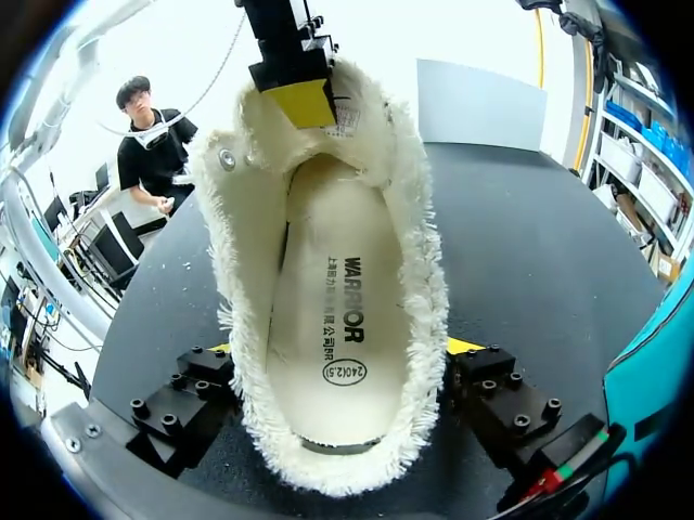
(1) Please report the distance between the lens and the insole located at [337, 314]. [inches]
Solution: 3.9in
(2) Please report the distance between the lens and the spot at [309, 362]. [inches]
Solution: 3.4in
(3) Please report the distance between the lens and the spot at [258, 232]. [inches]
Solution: 3.9in
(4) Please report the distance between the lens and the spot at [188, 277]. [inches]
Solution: 6.3in
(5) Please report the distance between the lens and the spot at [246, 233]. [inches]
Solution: 3.5in
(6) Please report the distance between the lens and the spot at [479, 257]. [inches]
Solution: 5.8in
